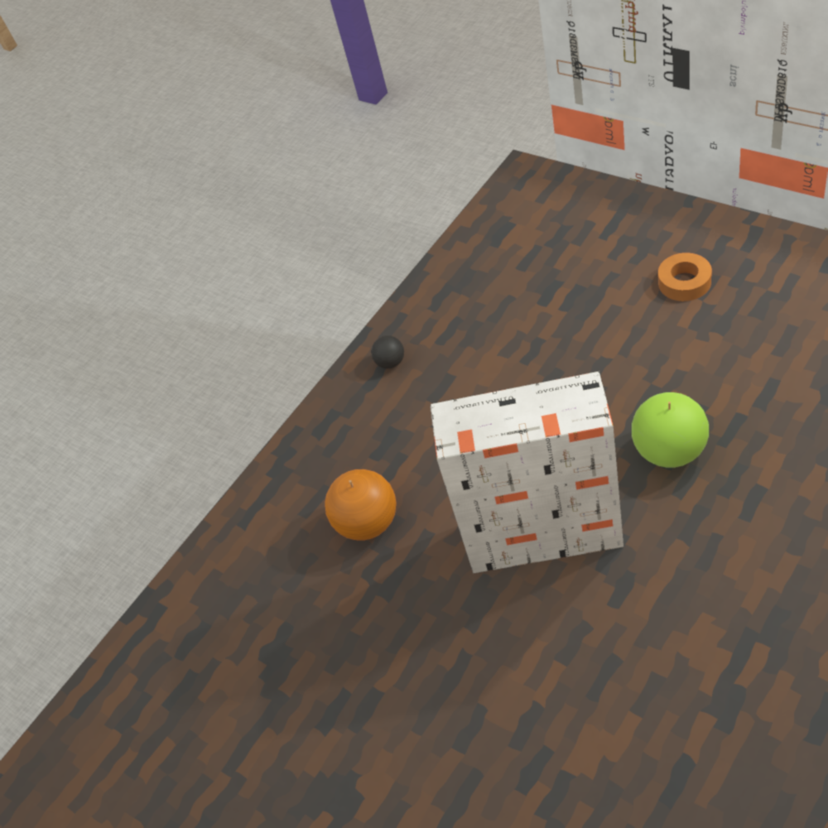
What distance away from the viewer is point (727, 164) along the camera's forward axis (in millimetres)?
1425

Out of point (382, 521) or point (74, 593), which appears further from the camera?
point (74, 593)

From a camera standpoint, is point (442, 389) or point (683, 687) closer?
point (683, 687)

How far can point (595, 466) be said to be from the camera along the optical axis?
0.932m

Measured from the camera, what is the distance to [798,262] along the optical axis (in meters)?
1.228

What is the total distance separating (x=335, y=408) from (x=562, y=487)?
37.1 centimetres

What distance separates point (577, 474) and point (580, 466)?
13mm

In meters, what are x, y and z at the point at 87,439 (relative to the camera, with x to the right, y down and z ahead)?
(-0.701, 0.054, 2.225)

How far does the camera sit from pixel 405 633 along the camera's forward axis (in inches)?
40.75

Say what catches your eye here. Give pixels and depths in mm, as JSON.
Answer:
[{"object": "box", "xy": [531, 471], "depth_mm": 929}]

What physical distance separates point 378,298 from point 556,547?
1.350m

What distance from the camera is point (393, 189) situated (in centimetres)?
252.9

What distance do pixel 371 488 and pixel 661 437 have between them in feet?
0.981

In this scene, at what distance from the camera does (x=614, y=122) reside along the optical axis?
1485 mm

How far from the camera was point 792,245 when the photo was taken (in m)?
1.246

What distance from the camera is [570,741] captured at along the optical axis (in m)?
0.936

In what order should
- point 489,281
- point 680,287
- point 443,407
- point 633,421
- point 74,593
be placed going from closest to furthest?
point 443,407 < point 633,421 < point 680,287 < point 489,281 < point 74,593

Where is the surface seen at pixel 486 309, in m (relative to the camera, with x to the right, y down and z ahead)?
(0.090, -0.130, 1.284)
